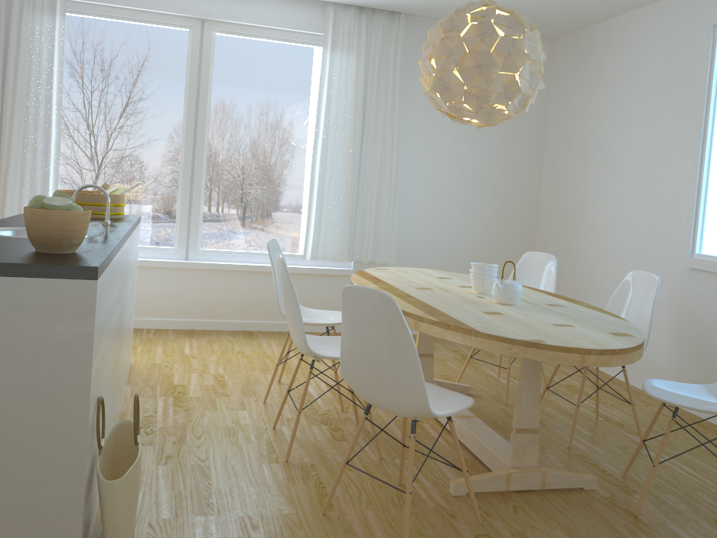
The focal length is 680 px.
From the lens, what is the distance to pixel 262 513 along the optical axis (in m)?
2.60

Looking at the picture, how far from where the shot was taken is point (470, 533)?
2578mm

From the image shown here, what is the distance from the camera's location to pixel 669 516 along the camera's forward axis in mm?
2851

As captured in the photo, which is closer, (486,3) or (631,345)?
(631,345)

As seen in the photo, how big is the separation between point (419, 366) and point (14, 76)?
13.3ft

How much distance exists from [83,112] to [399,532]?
404cm

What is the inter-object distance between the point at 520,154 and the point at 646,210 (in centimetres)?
151

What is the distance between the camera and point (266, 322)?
5.60m

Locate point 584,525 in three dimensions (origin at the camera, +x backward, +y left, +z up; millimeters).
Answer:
(-2718, -876, -991)

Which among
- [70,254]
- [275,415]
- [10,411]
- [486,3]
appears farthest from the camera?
[275,415]

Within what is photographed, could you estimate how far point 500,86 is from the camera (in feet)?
10.3

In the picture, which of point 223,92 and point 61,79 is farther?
point 223,92

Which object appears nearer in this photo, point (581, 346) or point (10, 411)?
point (10, 411)

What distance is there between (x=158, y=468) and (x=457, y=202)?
12.3ft

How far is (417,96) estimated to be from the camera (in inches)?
224

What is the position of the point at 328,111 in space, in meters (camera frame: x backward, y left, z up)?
(-5.47, 0.24, 1.29)

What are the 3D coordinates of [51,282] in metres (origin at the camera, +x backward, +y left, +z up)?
(-1.94, 0.88, -0.04)

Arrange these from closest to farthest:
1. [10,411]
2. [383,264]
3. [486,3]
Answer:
[10,411], [486,3], [383,264]

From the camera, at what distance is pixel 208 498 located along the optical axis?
2.68 meters

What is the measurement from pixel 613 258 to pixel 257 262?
2783 mm

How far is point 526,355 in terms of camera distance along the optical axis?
2.52 metres

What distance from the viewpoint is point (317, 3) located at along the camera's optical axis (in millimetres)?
5354

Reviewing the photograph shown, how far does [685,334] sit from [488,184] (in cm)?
218
